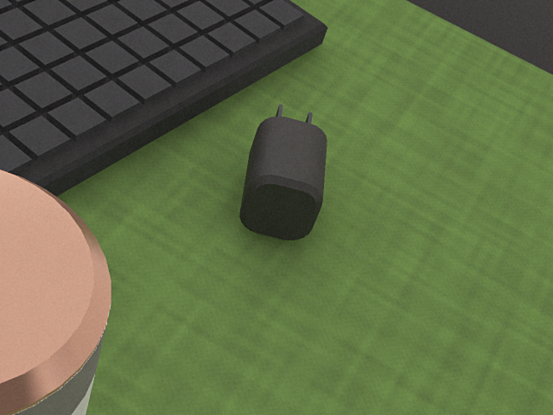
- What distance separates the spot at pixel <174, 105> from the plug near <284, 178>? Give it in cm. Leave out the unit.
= 6.8
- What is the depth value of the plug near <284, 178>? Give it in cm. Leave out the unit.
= 37.0
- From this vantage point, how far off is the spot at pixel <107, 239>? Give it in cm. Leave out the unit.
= 36.9
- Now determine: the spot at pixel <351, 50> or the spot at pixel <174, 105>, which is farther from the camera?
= spot at pixel <351, 50>
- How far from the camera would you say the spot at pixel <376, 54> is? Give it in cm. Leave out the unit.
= 50.1
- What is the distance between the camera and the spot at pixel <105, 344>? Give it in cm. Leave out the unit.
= 33.6
